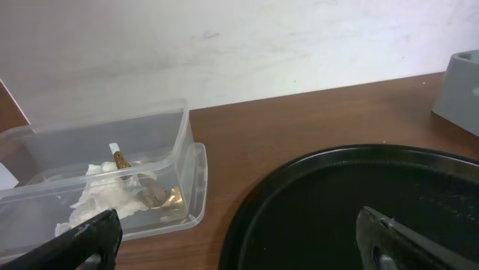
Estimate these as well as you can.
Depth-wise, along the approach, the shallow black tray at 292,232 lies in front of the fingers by 5.1 inches.
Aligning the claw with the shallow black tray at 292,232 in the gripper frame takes 2.4 inches right and 5.9 inches down.
